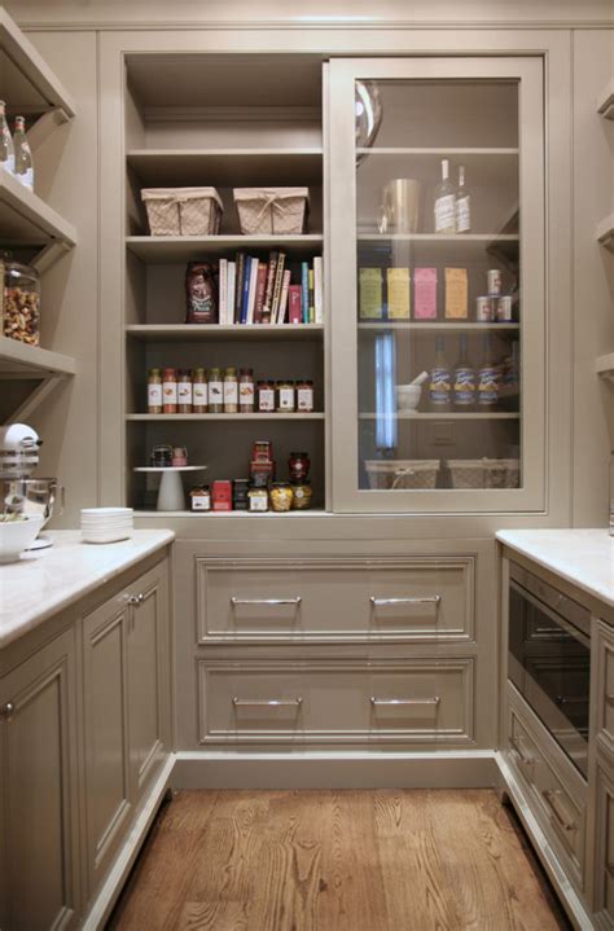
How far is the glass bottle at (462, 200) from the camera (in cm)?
236.1
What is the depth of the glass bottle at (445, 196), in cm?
236.1
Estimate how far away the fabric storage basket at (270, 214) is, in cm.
243.6
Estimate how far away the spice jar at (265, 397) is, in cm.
246.5
